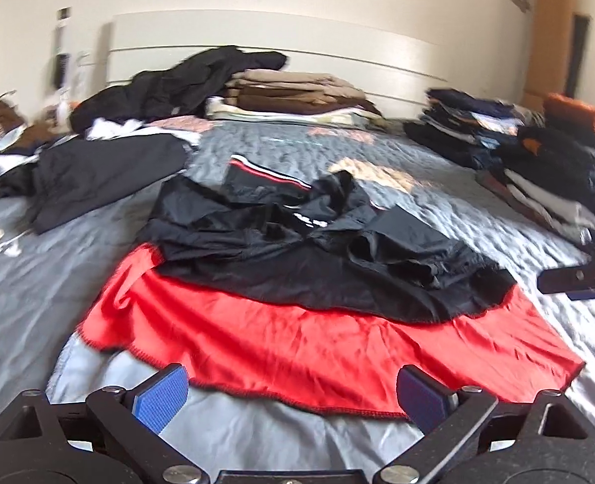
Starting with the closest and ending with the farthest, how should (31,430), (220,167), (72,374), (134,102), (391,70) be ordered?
(31,430) → (72,374) → (220,167) → (134,102) → (391,70)

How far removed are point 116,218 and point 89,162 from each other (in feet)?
0.503

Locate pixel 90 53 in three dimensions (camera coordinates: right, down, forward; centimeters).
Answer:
(-103.6, -99.3, 150.4)

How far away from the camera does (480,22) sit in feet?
5.480

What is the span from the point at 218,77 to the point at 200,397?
1.252 m

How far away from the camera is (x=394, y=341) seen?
30.9 cm

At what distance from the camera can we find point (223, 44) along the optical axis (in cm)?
155.8

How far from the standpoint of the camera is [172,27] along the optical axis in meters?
1.479

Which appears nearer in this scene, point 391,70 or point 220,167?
point 220,167

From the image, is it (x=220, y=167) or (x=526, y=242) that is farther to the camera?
(x=220, y=167)

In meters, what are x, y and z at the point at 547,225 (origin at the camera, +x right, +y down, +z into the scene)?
(0.539, -0.049, 0.671)

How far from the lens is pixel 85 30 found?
56.88 inches

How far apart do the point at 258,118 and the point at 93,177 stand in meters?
0.850

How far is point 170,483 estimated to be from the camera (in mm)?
51

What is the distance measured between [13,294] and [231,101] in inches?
45.01

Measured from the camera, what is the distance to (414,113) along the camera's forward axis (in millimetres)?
1804

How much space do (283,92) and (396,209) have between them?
0.920 meters

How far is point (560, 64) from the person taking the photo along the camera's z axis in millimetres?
1467

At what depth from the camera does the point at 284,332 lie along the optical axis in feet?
1.004

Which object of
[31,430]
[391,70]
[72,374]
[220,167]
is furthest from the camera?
[391,70]

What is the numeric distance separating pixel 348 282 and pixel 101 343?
249mm

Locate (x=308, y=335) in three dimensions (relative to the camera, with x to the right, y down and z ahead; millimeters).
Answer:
(10, 78, 305)

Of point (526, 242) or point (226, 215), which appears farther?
point (526, 242)
